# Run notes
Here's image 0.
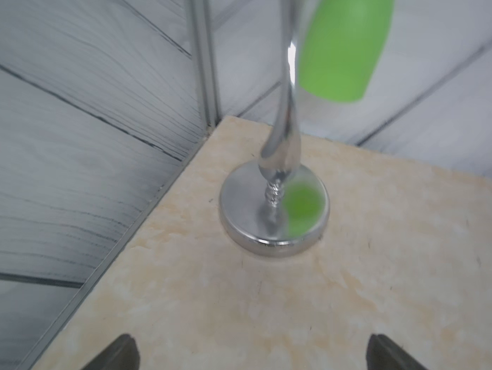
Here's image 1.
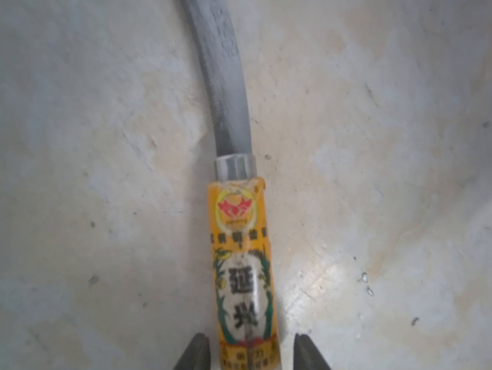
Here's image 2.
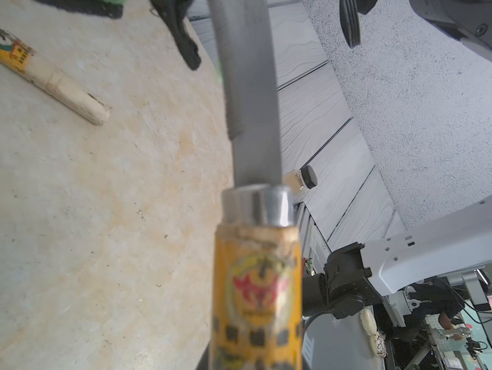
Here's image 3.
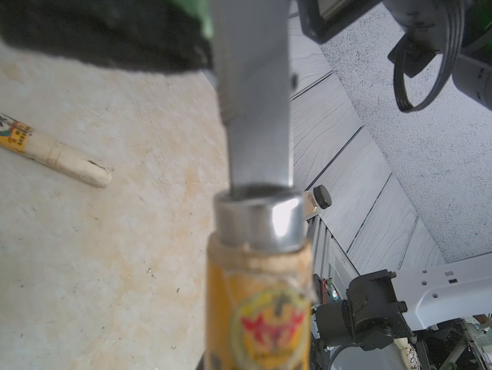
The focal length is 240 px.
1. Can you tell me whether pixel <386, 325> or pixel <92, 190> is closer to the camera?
pixel <92, 190>
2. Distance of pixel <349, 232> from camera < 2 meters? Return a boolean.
True
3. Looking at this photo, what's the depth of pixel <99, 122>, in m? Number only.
0.278
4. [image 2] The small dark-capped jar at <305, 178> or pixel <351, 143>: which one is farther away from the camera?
pixel <351, 143>
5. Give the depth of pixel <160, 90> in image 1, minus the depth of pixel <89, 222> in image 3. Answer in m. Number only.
-0.125
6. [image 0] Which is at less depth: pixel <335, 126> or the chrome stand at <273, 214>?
chrome stand at <273, 214>
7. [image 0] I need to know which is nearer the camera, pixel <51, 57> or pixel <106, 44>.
pixel <51, 57>
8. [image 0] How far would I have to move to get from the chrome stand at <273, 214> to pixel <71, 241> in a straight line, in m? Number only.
0.221
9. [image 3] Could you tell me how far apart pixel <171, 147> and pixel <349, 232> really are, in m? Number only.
0.516
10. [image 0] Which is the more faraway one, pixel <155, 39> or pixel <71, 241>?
pixel <155, 39>
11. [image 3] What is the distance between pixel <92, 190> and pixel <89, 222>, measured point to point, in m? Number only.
0.032
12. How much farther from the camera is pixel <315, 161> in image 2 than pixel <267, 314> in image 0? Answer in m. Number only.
0.417
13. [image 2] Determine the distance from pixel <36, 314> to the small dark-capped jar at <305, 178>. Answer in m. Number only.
0.408
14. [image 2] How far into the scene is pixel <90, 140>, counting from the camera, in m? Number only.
0.237
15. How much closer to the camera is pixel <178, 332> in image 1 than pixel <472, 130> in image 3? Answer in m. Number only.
0.391
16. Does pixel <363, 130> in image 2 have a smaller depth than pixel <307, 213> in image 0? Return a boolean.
False
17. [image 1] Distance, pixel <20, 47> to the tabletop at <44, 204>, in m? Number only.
0.049
